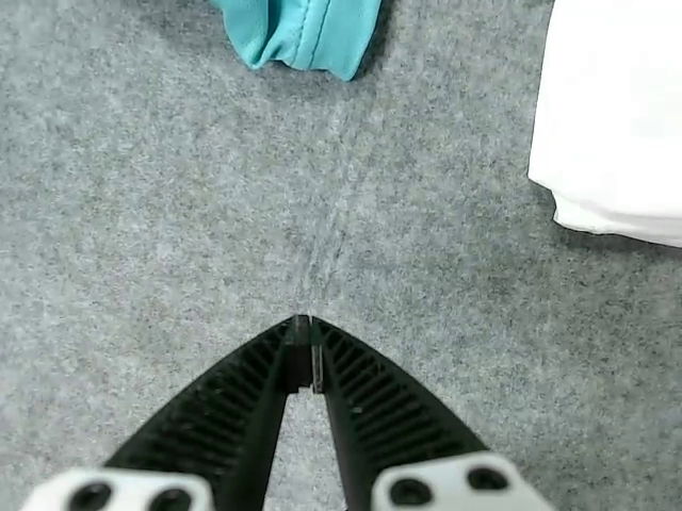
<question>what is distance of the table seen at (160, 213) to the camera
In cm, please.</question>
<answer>roughly 21.5 centimeters</answer>
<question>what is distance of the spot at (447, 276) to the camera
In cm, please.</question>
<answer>roughly 20.1 centimeters</answer>
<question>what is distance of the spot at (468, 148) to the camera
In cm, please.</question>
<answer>roughly 19.6 centimeters</answer>
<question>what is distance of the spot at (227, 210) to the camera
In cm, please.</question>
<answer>roughly 21.1 centimeters</answer>
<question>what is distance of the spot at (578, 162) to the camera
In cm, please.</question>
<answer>roughly 18.9 centimeters</answer>
